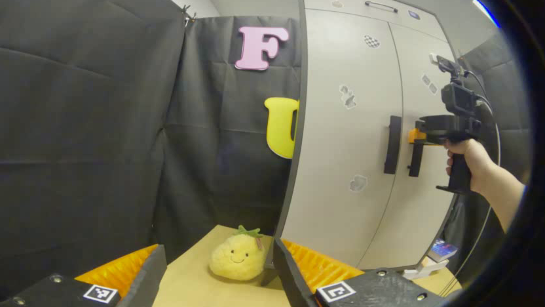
Input: Is the spot at pixel (339, 103) nearer than 50 inches to the camera or not?
Output: yes
Input: Check whether the distance from the camera to the spot at pixel (339, 97) exceeds 9 inches.
Output: yes
Input: Distance of the spot at pixel (321, 49) from the lens?
Output: Close to 20.8 inches.
Input: Estimate how far the spot at pixel (323, 56) lies from the spot at pixel (339, 103) in the physical scene.
Output: Close to 6.3 inches.
Input: What's the z-distance of the spot at pixel (344, 15) from the camera?
Output: Looks like 20.0 inches.
Input: depth of the spot at pixel (365, 107)
Output: 21.0 inches or so.
